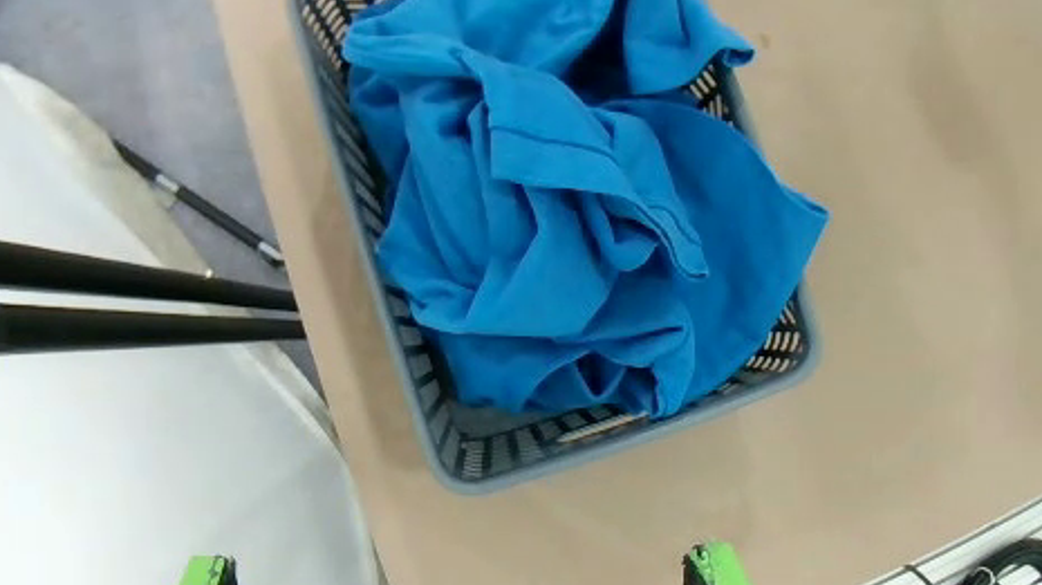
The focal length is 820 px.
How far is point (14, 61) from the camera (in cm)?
140.0
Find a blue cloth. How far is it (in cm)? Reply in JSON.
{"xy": [592, 245], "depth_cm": 38.1}
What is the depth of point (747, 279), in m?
0.413
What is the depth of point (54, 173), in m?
1.247
